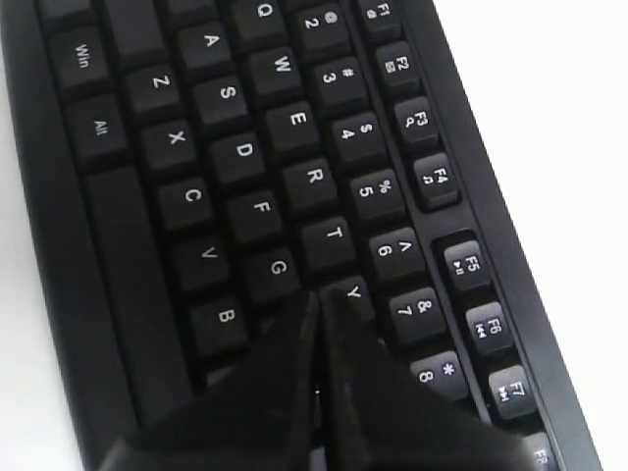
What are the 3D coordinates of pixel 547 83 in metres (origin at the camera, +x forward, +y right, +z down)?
(0.171, 0.082, -0.046)

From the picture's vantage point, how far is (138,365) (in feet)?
0.452

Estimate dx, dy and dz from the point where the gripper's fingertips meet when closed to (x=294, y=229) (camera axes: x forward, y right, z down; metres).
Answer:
(0.025, -0.007, -0.029)

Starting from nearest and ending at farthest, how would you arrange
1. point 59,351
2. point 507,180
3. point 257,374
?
1. point 257,374
2. point 59,351
3. point 507,180

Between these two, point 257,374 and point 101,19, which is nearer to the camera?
point 257,374

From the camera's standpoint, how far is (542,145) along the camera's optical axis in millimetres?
168

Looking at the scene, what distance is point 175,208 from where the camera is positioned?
14.4cm

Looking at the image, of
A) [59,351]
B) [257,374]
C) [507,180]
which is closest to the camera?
[257,374]

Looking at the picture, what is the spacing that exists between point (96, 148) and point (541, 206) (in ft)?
0.473

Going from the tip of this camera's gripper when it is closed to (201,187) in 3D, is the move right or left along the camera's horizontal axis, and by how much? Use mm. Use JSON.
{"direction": "left", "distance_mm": 35}

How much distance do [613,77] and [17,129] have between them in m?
0.200

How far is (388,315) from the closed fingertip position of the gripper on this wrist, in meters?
0.029

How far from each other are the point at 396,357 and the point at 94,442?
3.48 inches

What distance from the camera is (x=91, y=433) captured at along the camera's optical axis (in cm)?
13.8

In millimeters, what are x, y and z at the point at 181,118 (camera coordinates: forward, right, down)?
(149, -41, -30)

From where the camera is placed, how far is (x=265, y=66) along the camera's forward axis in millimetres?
150

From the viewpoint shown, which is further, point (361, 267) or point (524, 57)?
point (524, 57)

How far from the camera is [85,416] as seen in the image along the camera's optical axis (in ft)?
0.455

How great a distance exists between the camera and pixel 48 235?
0.146 meters

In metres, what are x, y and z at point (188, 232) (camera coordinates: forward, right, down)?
(0.144, -0.037, 0.005)

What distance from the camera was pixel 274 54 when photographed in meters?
0.151

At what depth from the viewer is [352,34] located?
0.154 meters

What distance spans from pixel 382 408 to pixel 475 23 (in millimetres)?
152

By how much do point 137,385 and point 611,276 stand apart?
15.3 centimetres

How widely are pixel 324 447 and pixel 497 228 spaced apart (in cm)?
8.1

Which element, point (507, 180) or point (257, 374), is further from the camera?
point (507, 180)

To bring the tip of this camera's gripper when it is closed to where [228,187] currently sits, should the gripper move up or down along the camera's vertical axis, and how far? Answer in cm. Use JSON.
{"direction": "up", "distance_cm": 4.2}
